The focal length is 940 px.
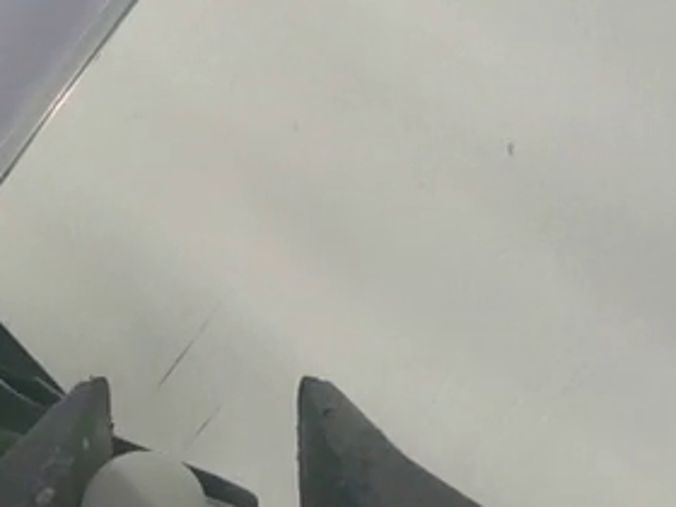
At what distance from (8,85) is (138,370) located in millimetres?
280

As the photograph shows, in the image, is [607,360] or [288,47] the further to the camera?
[288,47]

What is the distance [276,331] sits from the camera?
1.760ft

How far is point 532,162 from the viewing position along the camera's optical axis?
1.687 feet

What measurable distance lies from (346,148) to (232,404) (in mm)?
162

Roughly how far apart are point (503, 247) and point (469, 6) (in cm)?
14.9

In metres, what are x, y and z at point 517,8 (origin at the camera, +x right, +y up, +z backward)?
(0.098, 0.136, -0.547)

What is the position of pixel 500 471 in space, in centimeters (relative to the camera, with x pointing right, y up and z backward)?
(7.8, -10.7, -46.8)

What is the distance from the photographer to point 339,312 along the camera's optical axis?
526mm

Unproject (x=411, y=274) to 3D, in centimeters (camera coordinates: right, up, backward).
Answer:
(3.8, -1.1, -51.8)

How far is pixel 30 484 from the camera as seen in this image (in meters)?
0.096

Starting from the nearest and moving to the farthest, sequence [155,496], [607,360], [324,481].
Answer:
[324,481]
[155,496]
[607,360]

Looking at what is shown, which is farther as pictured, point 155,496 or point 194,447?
point 194,447

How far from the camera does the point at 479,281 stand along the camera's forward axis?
0.504 m

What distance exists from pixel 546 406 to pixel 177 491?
0.355 meters

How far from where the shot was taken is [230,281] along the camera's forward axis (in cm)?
55.8

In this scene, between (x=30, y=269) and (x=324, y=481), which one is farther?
(x=30, y=269)

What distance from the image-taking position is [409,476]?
104 millimetres

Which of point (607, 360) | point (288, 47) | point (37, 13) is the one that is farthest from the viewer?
point (37, 13)

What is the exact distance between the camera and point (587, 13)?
0.530 m

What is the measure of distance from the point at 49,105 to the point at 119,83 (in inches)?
3.30

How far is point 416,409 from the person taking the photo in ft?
1.620

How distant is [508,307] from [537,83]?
12.5 cm
